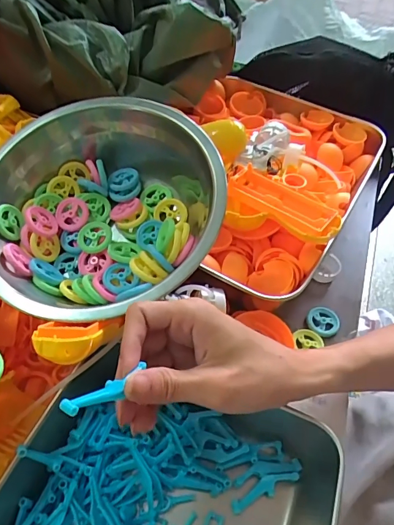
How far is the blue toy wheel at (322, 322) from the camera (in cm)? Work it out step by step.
Edges: (306, 322), (340, 322)
True size ≈ 3.3 cm
Apparent size = 340 − 306 = 34 px
Focal length ≈ 400 px
Depth = focal length × true size / apparent size = 400 × 3.3 / 34 = 38.8 cm
